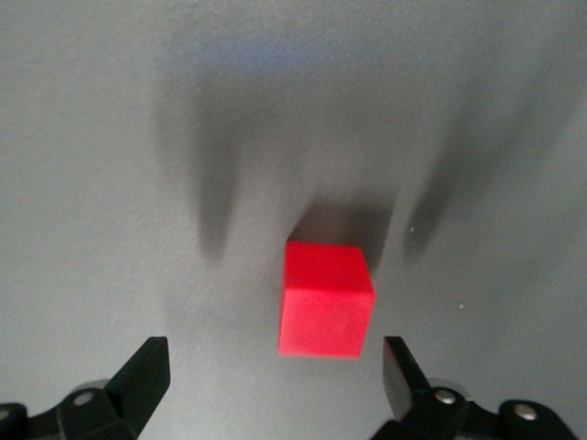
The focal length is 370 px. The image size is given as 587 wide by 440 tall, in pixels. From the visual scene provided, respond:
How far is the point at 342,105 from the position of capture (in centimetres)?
14.1

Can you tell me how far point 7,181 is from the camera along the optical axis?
15.3cm

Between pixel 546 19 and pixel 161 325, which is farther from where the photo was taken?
pixel 161 325

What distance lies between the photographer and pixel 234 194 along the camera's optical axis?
0.516 ft

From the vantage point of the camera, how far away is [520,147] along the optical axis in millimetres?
150

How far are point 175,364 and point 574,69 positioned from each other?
23.1 cm

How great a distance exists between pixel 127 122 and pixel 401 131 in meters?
0.108

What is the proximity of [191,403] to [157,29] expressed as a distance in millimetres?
201

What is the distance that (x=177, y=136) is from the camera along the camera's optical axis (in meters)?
0.145

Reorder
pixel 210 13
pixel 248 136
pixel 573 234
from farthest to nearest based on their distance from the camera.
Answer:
pixel 573 234 → pixel 248 136 → pixel 210 13

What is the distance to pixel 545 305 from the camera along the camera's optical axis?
0.619 ft

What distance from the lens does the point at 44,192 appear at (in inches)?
6.12

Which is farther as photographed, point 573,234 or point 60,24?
point 573,234

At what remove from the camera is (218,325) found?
19.1cm

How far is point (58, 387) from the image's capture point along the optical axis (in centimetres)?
21.2

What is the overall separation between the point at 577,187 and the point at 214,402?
0.726 feet

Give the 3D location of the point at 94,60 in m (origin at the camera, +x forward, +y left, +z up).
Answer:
(0.132, 0.072, 0.058)

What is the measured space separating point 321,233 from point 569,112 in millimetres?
110

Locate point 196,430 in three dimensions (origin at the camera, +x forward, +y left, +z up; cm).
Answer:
(23.2, 6.2, -13.5)

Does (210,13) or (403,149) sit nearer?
(210,13)

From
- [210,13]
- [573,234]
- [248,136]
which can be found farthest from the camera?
[573,234]

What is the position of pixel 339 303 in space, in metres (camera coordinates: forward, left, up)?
(0.142, -0.018, -0.032)

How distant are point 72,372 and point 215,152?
0.522 ft
